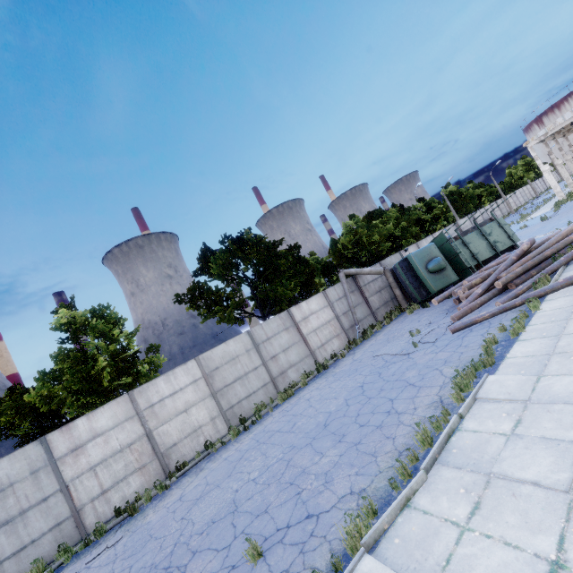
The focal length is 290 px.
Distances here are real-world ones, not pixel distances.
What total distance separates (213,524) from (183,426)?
19.3 ft

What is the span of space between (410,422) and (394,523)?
2.75 metres

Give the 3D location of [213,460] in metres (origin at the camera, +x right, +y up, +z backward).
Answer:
(-2.75, -6.57, -10.80)

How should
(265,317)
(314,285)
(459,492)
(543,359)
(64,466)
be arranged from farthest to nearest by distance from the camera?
(314,285)
(265,317)
(64,466)
(543,359)
(459,492)

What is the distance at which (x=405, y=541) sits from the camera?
13.7 ft

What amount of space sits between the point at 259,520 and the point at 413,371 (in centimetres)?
633

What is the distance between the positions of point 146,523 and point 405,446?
814 cm

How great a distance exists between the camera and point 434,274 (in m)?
17.1

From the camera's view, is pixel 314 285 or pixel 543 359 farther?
pixel 314 285

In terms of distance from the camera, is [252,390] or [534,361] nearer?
[534,361]

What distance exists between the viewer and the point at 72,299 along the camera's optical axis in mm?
13586

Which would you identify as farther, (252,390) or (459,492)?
(252,390)

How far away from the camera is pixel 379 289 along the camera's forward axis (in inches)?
804

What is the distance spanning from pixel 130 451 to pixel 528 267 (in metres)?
18.4

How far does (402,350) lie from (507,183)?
278ft

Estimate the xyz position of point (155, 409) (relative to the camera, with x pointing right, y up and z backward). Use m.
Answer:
(-5.45, -5.12, -11.91)

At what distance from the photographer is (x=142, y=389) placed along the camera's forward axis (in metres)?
11.9

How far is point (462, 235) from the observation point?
2008cm

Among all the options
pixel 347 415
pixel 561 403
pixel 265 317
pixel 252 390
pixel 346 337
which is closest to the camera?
pixel 561 403

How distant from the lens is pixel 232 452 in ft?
34.9

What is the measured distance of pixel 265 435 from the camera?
34.9 feet

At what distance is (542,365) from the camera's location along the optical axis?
6.50 meters

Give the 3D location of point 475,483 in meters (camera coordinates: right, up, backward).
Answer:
(2.97, -3.10, -4.50)
